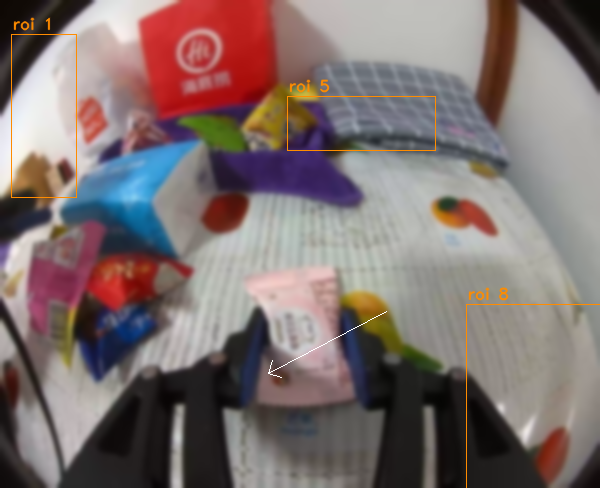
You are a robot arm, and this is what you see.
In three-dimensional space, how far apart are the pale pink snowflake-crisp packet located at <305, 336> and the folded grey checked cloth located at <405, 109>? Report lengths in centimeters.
36.6 cm
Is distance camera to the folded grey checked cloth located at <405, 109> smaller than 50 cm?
Yes
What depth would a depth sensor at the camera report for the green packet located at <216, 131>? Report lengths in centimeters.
17.9 cm
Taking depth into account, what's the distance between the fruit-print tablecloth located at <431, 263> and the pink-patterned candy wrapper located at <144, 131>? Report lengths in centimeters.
38.1 cm
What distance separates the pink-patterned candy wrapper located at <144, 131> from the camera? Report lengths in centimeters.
23.8 cm
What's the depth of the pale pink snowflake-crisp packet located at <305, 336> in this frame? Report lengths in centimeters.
9.6 cm
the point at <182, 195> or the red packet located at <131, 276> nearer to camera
The red packet located at <131, 276>
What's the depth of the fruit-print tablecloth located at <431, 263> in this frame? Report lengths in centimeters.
14.8 cm
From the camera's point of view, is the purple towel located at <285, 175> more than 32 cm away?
No
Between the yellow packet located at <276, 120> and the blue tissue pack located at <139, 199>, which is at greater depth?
The yellow packet
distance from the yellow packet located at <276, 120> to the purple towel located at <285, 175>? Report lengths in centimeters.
5.5 cm
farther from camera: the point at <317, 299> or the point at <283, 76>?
The point at <283, 76>
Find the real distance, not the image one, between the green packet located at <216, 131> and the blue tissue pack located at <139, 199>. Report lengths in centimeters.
10.2 cm
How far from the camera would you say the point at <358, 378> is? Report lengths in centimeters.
7.1 cm
